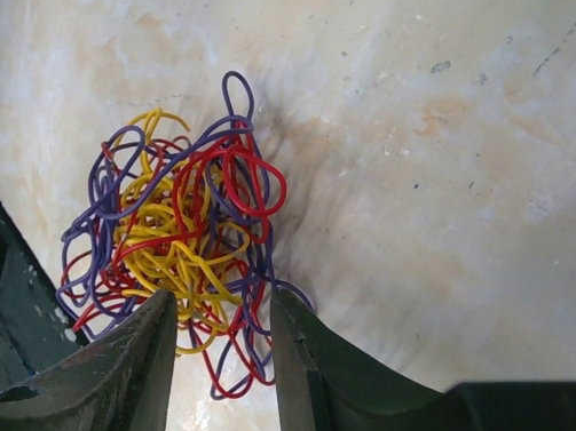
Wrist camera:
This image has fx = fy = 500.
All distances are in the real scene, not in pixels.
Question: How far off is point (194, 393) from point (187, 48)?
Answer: My estimate is 6 inches.

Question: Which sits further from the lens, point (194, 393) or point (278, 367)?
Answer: That would be point (194, 393).

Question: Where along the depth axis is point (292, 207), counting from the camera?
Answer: It's roughly 8 inches from the lens.

